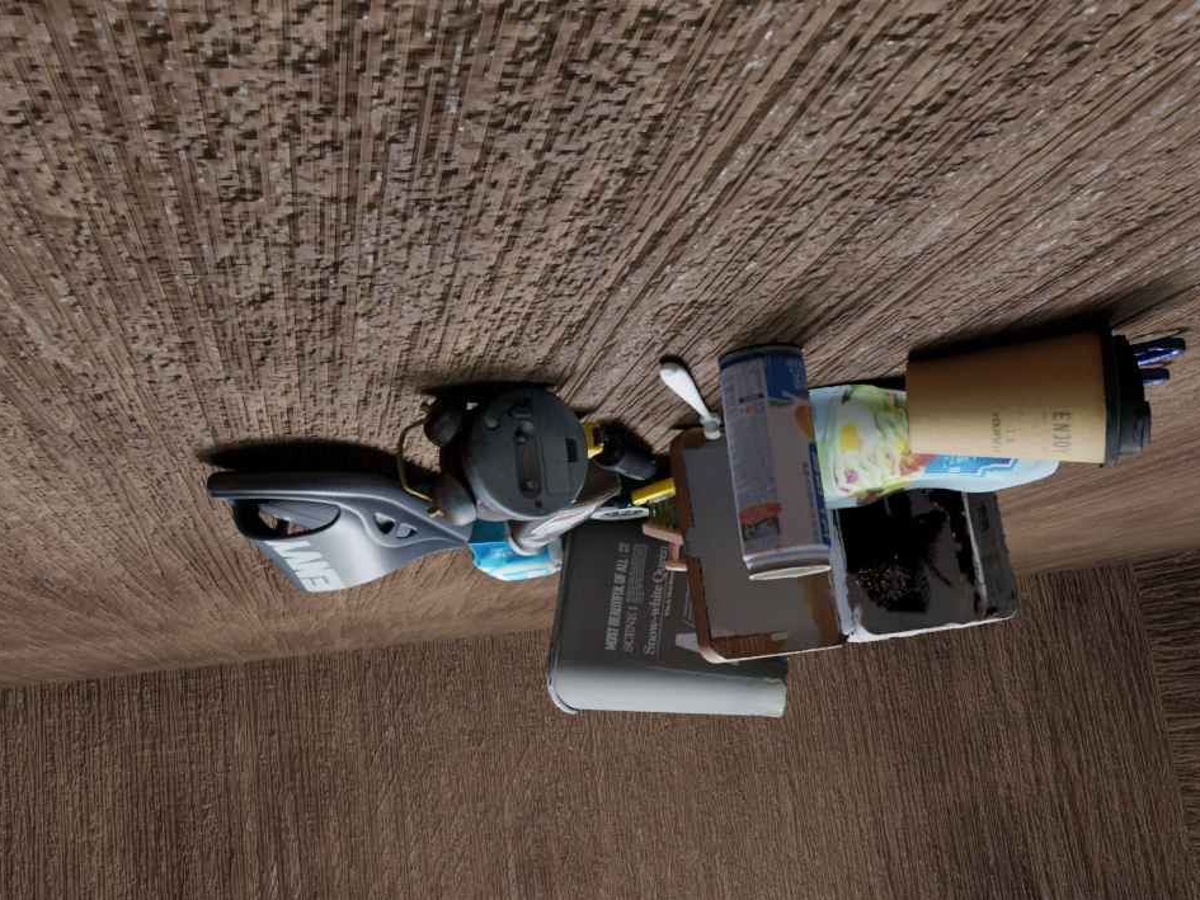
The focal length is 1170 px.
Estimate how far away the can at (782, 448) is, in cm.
70.1
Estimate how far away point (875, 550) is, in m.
0.864
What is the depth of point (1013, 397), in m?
0.702
